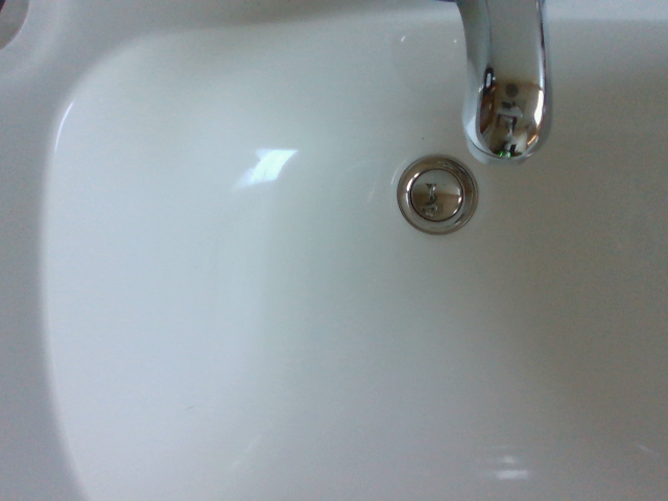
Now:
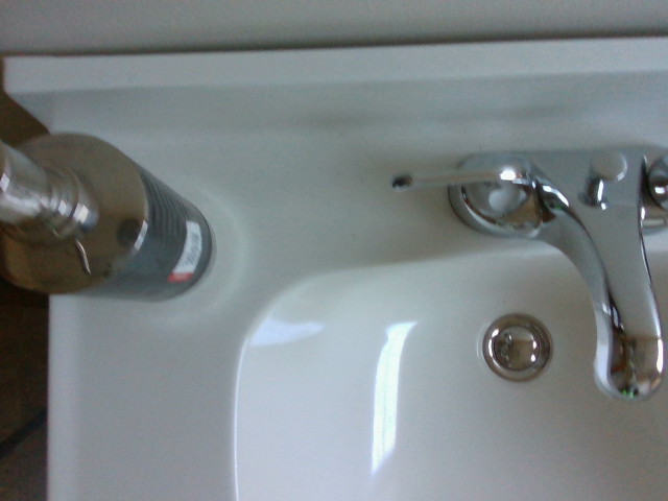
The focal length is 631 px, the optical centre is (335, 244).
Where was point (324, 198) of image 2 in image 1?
out of view
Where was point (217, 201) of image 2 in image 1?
out of view
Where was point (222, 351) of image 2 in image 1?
[17, 106]
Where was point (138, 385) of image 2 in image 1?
out of view
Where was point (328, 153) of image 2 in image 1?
out of view
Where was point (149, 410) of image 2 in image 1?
out of view
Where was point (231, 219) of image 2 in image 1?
out of view
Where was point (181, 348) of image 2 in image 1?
out of view
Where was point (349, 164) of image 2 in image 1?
out of view
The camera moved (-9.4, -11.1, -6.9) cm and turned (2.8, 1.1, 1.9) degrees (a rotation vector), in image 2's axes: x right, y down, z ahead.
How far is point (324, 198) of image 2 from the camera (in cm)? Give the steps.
Match in image 1: out of view, so can't triangulate
Estimated depth ≈ 39.1 cm
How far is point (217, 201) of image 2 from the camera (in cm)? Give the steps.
Match in image 1: out of view, so can't triangulate
Estimated depth ≈ 38.9 cm
